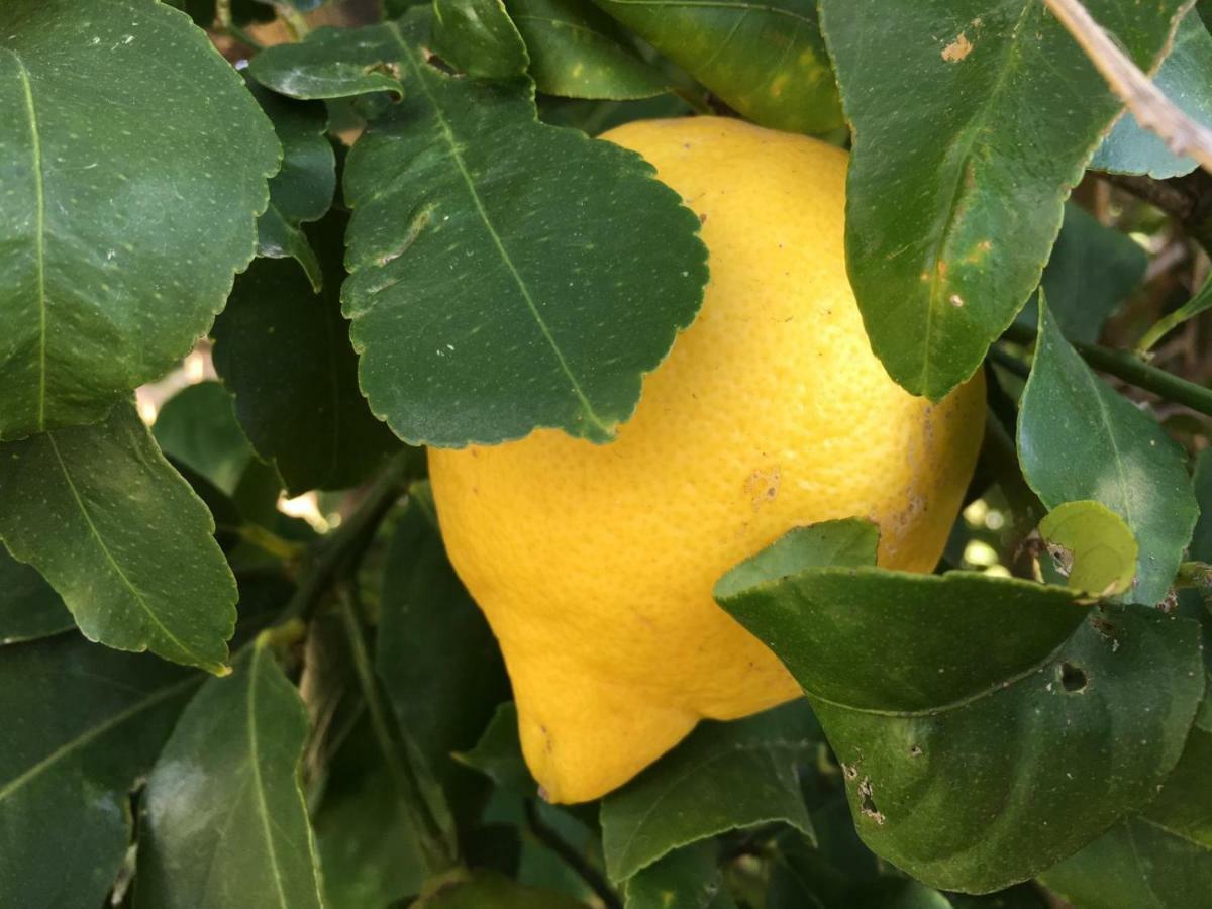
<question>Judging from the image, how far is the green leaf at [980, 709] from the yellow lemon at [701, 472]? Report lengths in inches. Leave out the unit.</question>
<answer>2</answer>
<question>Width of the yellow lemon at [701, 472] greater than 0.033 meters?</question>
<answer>yes</answer>
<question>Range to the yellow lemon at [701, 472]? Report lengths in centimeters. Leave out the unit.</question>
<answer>25</answer>
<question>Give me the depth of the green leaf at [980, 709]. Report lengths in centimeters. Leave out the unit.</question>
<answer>23</answer>
